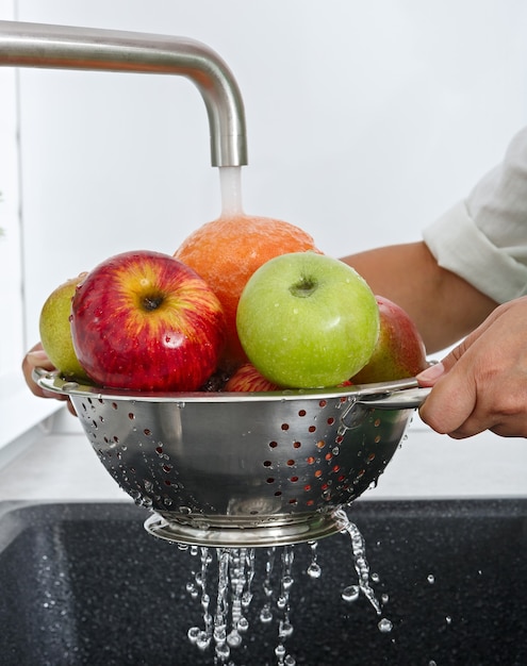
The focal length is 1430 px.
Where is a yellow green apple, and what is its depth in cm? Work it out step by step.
Location: (308, 320)
Edges: (240, 300), (376, 342)
Apparent size = √((376 - 240)² + (342 - 300)²) = 142 px
Real size ≈ 7.5 cm
Distance from the camera = focal length × real size / apparent size = 1430 × 7.5 / 142 = 75.5 cm
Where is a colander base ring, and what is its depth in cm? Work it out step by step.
Location: (245, 533)
Edges: (149, 533), (341, 529)
Apparent size = √((341 - 149)² + (533 - 529)²) = 192 px
Real size ≈ 10.5 cm
Distance from the camera = focal length × real size / apparent size = 1430 × 10.5 / 192 = 78.2 cm
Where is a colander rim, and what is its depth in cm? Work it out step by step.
Location: (215, 397)
Edges: (33, 378), (413, 387)
Apparent size = √((413 - 33)² + (387 - 378)²) = 380 px
Real size ≈ 19.5 cm
Distance from the camera = focal length × real size / apparent size = 1430 × 19.5 / 380 = 73.4 cm
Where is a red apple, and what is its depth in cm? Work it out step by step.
Location: (147, 323)
Edges: (72, 299), (221, 350)
Apparent size = √((221 - 72)² + (350 - 299)²) = 157 px
Real size ≈ 8.4 cm
Distance from the camera = focal length × real size / apparent size = 1430 × 8.4 / 157 = 76.5 cm
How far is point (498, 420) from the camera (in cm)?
85.3
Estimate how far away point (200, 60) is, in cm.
78.0
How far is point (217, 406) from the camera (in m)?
0.73
